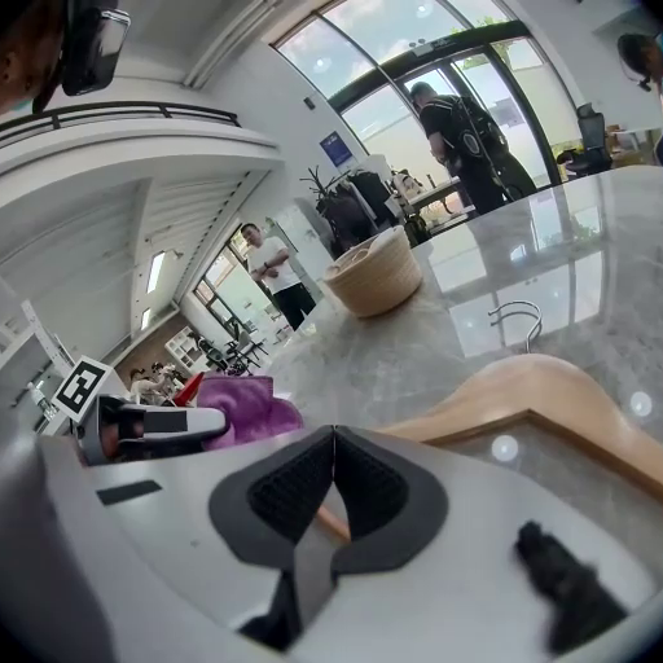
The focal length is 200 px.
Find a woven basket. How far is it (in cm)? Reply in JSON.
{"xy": [370, 275], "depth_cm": 26.8}
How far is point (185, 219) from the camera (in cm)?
253.4
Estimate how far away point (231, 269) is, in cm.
424.9
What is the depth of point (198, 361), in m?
4.953
